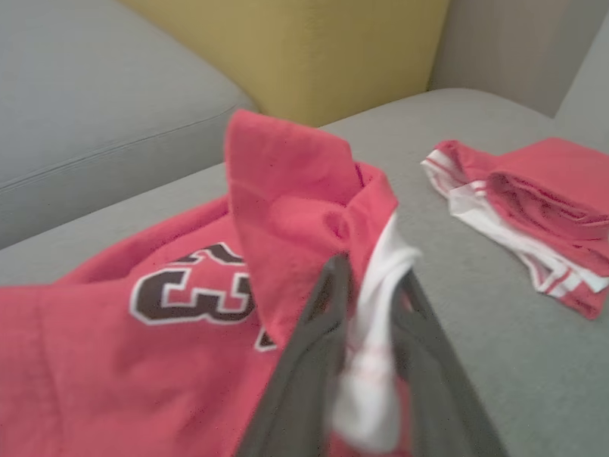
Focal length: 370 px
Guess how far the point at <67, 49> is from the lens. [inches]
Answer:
24.5 inches
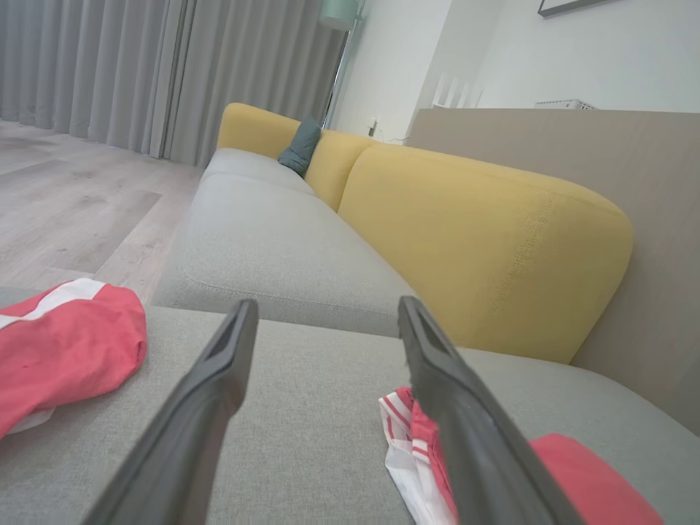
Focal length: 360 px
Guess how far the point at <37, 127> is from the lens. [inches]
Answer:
114.1 inches
